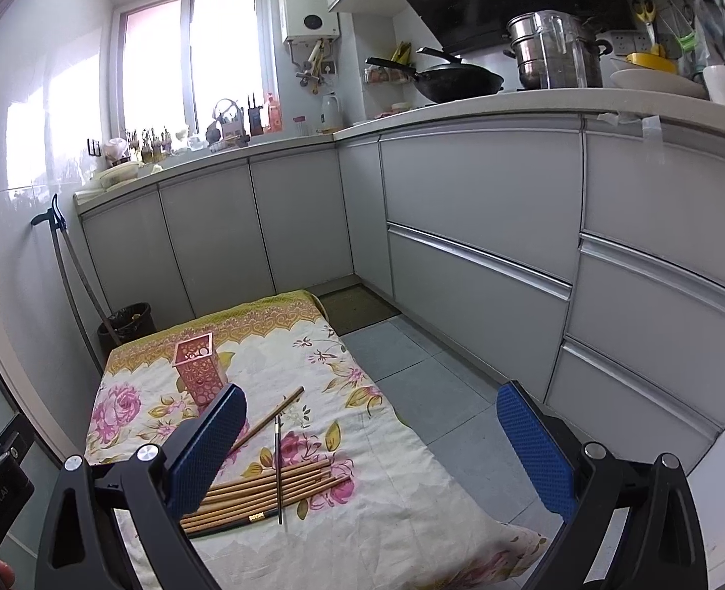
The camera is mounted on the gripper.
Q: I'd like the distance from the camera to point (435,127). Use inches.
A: 28.2 inches
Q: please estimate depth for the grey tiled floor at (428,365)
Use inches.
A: 39.3 inches
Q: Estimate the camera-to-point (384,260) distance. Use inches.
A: 48.5 inches
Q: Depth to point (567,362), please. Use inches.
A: 21.9 inches
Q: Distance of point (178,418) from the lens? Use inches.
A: 18.2 inches
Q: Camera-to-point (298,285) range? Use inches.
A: 57.9 inches
